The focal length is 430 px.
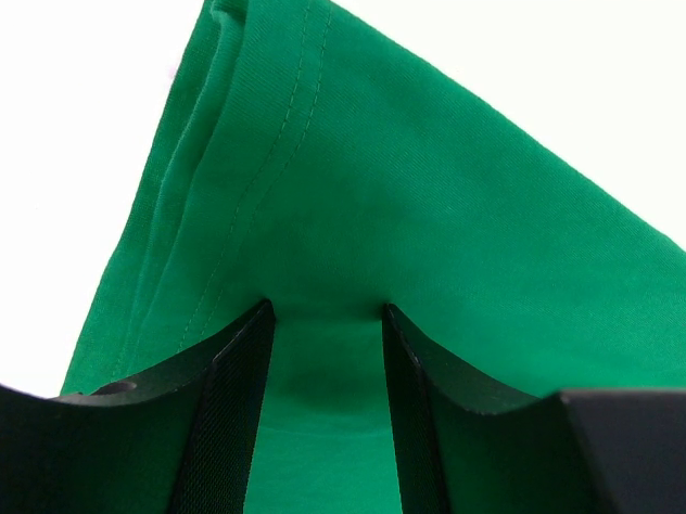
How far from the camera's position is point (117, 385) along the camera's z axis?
0.077 metres

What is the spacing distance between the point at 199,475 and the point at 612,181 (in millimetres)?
170

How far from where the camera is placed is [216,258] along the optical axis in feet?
0.436

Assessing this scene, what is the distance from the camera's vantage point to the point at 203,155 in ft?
0.390

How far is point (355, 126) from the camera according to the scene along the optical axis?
0.123 metres

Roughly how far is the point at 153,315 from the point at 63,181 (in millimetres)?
48

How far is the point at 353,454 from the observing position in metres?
0.190

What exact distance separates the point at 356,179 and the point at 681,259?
14.3cm

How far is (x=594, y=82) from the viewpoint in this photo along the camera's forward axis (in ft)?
0.469

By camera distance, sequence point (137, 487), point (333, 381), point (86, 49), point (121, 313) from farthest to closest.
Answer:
point (333, 381), point (121, 313), point (86, 49), point (137, 487)

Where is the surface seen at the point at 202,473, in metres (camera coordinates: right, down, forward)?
(-0.026, 0.041, 0.079)

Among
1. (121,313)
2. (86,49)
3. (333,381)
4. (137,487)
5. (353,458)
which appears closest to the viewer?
(137,487)

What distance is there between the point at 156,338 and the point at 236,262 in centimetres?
3.9

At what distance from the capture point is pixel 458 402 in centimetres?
6.3

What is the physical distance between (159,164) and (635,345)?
206 millimetres

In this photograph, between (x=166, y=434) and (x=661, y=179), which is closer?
(x=166, y=434)

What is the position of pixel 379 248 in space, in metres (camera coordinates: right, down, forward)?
(0.012, -0.003, 0.141)

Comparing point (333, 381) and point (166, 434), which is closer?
point (166, 434)

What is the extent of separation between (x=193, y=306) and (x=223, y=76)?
0.235 ft

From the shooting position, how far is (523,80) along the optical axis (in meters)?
0.137

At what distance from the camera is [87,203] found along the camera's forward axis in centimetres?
12.1

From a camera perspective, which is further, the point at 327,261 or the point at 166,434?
the point at 327,261

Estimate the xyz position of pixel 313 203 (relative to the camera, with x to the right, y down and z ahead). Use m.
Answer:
(-0.009, -0.016, 0.130)
